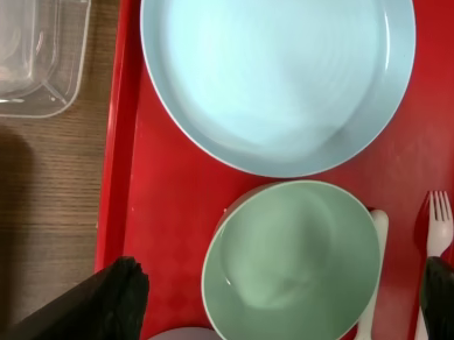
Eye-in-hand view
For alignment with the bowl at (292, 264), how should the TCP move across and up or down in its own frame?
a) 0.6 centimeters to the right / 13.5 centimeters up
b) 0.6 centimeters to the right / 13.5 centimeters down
b)
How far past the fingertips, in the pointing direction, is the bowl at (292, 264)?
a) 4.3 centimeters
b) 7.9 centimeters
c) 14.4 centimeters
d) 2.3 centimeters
c)
